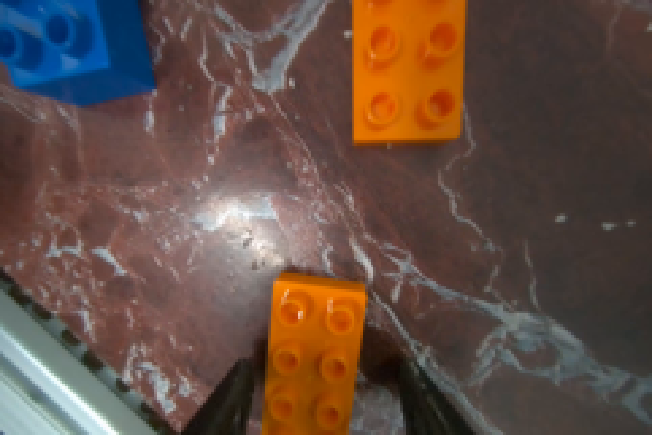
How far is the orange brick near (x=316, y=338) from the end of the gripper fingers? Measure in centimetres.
1.7
